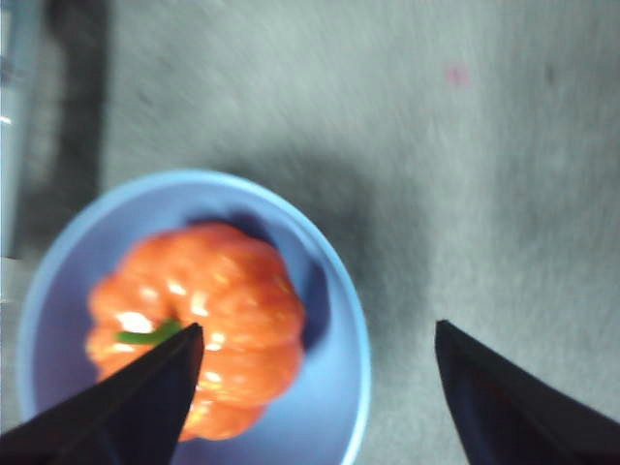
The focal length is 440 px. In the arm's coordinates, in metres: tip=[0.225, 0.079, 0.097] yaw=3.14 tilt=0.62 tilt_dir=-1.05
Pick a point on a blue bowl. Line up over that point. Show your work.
Blue bowl: pixel (313, 425)
Going straight down, the gripper lands at: (353, 328)
Error right in the picture ≈ -0.021 m
Error up in the picture ≈ -0.039 m
Picture right, in the arm's axes = (cos(yaw), sin(yaw)) = (cos(3.14), sin(3.14)) = (-1.000, 0.002)
Picture up, in the arm's axes = (-sin(yaw), cos(yaw)) = (-0.002, -1.000)
Move = error right · picture right + error up · picture up = -0.021 · (-1.000, 0.002) + (-0.039) · (-0.002, -1.000) = (0.021, 0.039) m
New position = tip + move = (0.225, 0.079) + (0.021, 0.039) = (0.246, 0.118) m
Length of the move = √(0.021² + 0.039²) = 0.044 m
Lined up to begin with (within 0.02 m)? 0.044 ≥ 0.02, so no
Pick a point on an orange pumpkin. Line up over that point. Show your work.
Orange pumpkin: pixel (214, 276)
Going straight down, the gripper lands at: (353, 328)
Error right in the picture ≈ -0.042 m
Error up in the picture ≈ 0.018 m
Picture right, in the arm's axes = (cos(yaw), sin(yaw)) = (cos(3.14), sin(3.14)) = (-1.000, 0.002)
Picture up, in the arm's axes = (-sin(yaw), cos(yaw)) = (-0.002, -1.000)
Move = error right · picture right + error up · picture up = -0.042 · (-1.000, 0.002) + 0.018 · (-0.002, -1.000) = (0.042, -0.018) m
New position = tip + move = (0.225, 0.079) + (0.042, -0.018) = (0.267, 0.061) m
Length of the move = √(0.042² + (-0.018)²) = 0.046 m
Lined up to begin with (within 0.02 m)? 0.046 ≥ 0.02, so no
